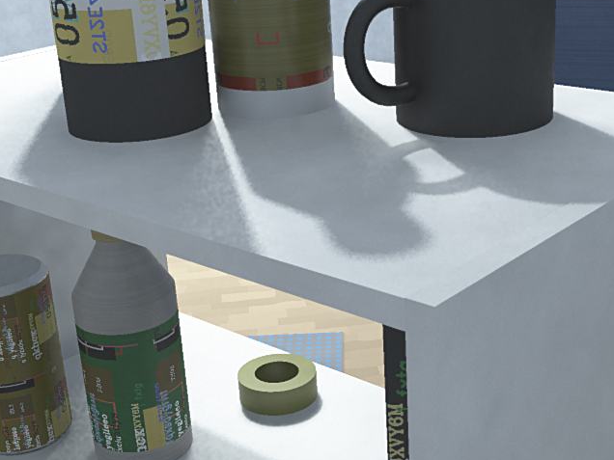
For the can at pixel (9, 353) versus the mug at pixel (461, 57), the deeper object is the can.
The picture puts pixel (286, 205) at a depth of 42.7 cm.
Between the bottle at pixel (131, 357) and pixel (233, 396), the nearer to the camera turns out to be the bottle at pixel (131, 357).
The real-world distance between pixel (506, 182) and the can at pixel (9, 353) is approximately 37.9 cm.
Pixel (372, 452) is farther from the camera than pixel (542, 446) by 27.9 cm.
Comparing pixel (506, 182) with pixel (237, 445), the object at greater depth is pixel (237, 445).
